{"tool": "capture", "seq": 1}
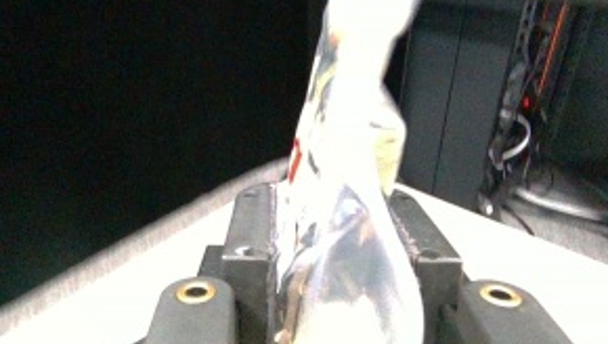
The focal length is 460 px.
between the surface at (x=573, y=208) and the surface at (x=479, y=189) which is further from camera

surface at (x=573, y=208)

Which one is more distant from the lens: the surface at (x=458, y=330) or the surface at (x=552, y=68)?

surface at (x=552, y=68)

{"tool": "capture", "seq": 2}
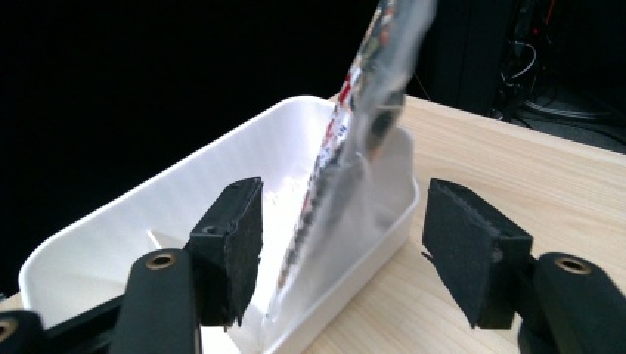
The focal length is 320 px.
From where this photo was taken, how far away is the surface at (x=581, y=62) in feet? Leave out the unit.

4.3

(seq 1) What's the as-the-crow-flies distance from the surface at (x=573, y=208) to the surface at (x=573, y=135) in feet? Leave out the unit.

0.8

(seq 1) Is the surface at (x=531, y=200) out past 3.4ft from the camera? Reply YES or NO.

YES

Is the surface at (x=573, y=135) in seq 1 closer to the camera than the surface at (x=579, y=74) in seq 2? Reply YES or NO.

NO

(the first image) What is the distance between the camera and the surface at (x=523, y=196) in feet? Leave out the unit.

5.3

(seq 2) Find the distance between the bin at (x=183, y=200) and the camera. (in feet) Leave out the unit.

0.9

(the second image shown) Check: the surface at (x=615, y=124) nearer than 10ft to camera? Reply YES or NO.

YES

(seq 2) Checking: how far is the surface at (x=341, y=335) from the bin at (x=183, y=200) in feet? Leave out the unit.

0.5

